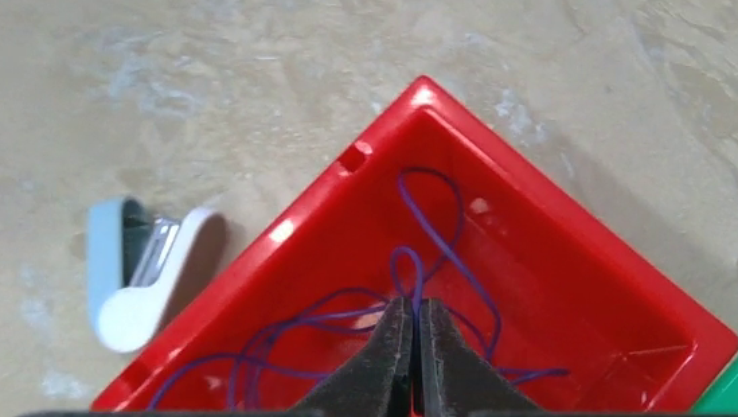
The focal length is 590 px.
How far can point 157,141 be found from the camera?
284 millimetres

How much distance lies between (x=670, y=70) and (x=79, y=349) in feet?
0.937

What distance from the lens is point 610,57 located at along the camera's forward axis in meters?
0.254

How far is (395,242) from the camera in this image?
225 mm

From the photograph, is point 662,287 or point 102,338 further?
point 102,338

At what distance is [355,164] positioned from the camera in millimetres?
177

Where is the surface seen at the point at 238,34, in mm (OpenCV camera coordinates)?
(-61, -83, 292)

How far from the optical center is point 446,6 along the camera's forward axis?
27.6 cm

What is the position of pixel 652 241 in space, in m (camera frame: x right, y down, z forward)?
(0.116, 0.013, 0.229)

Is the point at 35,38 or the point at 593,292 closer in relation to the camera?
the point at 593,292

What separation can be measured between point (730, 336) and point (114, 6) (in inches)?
12.12

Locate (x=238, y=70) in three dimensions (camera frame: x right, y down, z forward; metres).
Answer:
(-0.060, -0.064, 0.287)

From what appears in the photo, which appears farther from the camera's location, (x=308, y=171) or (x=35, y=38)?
(x=35, y=38)

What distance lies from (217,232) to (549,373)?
0.148m

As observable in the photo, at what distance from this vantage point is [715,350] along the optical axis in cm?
14.4

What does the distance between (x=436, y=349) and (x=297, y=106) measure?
0.630 feet

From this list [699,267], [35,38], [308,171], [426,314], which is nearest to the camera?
[426,314]

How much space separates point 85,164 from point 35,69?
0.061 meters

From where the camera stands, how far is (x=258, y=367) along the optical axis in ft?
0.682

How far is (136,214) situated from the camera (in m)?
0.261

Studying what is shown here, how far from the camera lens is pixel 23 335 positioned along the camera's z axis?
0.271 meters

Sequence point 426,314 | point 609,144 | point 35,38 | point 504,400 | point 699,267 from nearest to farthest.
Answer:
point 504,400, point 426,314, point 699,267, point 609,144, point 35,38

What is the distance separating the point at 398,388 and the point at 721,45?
240 mm
